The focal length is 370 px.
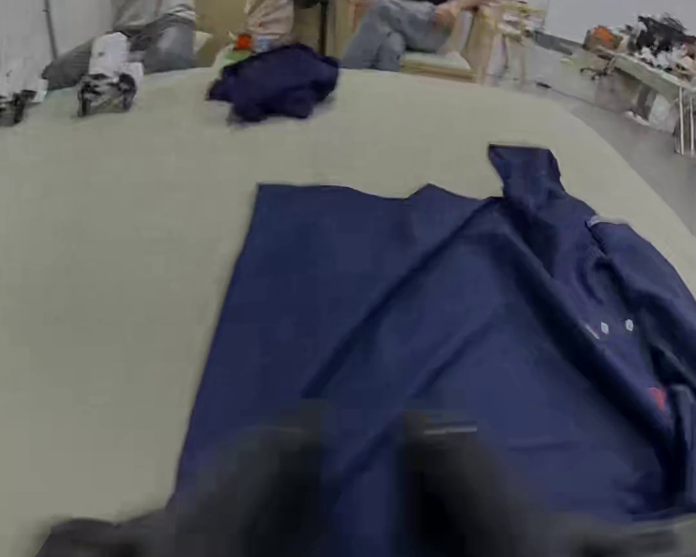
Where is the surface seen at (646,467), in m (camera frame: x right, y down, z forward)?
(0.265, 0.179, 0.233)

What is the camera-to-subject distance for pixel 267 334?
0.32 m

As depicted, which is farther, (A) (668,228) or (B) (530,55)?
(B) (530,55)

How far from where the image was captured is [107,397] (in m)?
0.27

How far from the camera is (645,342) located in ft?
1.06

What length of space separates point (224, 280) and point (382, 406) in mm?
206

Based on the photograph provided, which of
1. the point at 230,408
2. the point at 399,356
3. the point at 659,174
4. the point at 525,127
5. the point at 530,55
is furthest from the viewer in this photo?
the point at 530,55

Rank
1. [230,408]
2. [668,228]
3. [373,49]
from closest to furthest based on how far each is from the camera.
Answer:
[230,408] < [668,228] < [373,49]

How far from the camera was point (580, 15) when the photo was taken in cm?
506.8

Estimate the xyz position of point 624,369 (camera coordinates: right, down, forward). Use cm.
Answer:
(25.7, 9.2, 27.8)

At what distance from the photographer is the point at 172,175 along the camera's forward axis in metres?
0.51

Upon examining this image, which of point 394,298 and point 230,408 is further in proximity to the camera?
point 394,298

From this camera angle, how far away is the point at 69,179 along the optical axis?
507 millimetres

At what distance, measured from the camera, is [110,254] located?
1.280 feet

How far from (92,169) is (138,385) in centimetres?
45.6

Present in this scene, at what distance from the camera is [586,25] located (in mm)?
5179

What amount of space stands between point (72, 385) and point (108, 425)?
0.200 feet

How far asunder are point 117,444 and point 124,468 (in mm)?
22

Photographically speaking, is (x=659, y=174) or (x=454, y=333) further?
(x=659, y=174)

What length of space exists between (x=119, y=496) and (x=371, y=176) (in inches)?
19.38

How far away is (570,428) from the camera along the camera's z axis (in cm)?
26.7

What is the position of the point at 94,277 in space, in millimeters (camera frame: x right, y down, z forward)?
(-293, 5, 363)

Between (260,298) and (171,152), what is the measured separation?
0.39 m
